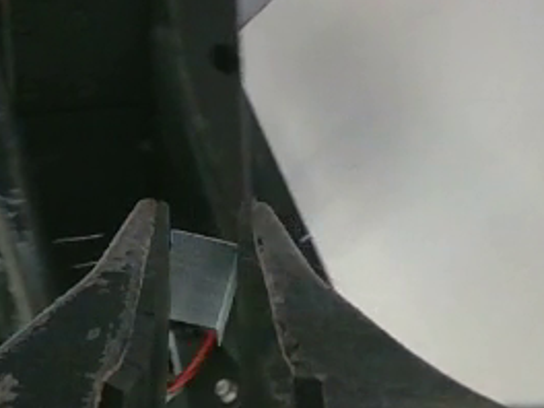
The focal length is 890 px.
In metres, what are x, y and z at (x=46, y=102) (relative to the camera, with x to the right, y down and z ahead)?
(-0.057, -0.026, 0.217)

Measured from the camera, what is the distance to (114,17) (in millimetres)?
223

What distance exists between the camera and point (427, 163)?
55.2 centimetres

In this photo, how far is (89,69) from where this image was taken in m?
0.221

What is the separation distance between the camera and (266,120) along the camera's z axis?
0.685m

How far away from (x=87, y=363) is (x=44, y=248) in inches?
4.10

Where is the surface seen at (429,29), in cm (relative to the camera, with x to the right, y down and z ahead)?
(10.7, -12.0, 60.6)

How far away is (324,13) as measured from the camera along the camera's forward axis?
701 millimetres

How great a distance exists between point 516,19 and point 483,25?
2.4cm

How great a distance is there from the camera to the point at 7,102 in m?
0.194

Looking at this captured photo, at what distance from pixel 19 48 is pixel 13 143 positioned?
1.35 inches

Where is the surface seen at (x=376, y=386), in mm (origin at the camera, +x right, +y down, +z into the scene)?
(9, 15, 77)

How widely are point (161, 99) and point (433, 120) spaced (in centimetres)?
37.1

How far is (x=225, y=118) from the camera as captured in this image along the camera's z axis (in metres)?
0.205

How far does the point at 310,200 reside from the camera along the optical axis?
0.608m

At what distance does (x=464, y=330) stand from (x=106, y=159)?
302 mm

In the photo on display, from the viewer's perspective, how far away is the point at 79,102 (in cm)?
22.1
